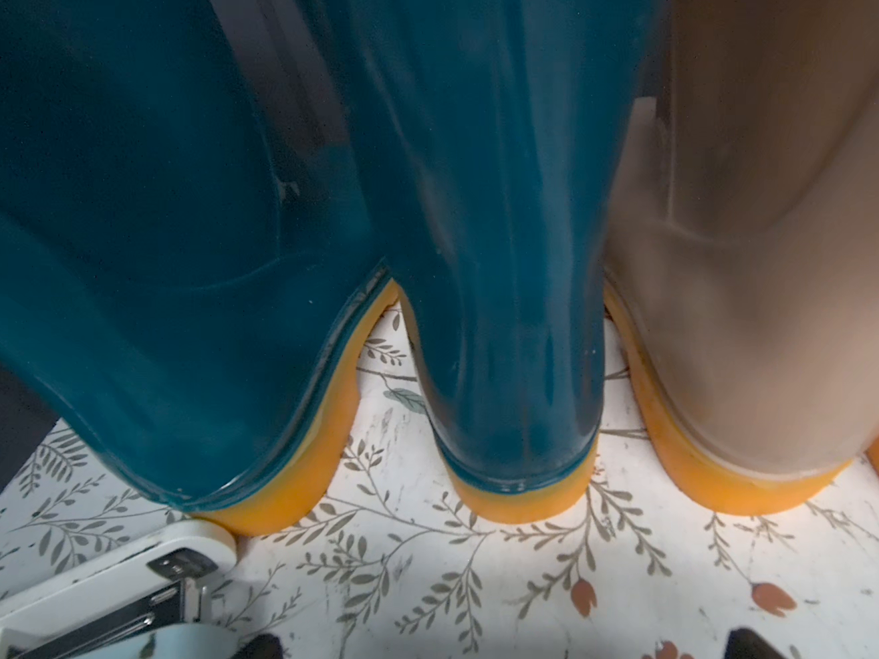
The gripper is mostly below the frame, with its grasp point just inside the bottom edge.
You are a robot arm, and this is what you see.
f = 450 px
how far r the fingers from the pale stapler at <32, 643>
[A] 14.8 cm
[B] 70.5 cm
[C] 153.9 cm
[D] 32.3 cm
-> [A]
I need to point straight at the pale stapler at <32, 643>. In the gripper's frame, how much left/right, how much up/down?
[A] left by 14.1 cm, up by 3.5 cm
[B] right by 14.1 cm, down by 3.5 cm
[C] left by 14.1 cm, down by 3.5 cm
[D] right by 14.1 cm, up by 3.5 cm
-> [C]
